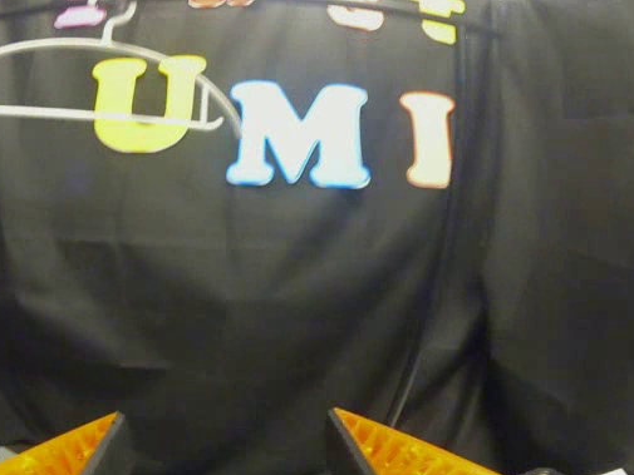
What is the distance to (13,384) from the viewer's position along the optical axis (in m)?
0.826

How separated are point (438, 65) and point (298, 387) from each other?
3.629 ft

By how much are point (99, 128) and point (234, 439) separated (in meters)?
1.046

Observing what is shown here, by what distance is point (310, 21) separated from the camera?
3.169 feet

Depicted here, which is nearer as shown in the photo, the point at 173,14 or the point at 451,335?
the point at 173,14

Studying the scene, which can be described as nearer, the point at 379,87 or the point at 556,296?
the point at 556,296

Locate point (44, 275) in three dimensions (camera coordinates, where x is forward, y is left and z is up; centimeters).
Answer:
(84.3, 68.1, -11.1)

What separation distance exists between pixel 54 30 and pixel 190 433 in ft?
4.515

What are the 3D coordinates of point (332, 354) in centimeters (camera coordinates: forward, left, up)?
(106.4, -5.1, -36.0)

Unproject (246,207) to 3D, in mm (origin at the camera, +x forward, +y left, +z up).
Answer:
(947, 166, 82)

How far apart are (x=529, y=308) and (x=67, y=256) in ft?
3.831

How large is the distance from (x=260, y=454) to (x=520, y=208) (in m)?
1.082

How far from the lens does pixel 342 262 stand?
1.009 metres

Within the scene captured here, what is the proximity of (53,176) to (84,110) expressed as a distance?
21.5cm

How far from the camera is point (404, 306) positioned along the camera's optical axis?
3.578 feet

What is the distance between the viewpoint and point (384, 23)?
3.311 ft

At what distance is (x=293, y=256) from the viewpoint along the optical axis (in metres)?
0.985

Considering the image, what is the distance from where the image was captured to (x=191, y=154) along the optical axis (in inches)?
35.95

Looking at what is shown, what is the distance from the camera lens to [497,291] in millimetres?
1025

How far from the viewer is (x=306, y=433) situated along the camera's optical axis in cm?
108.6
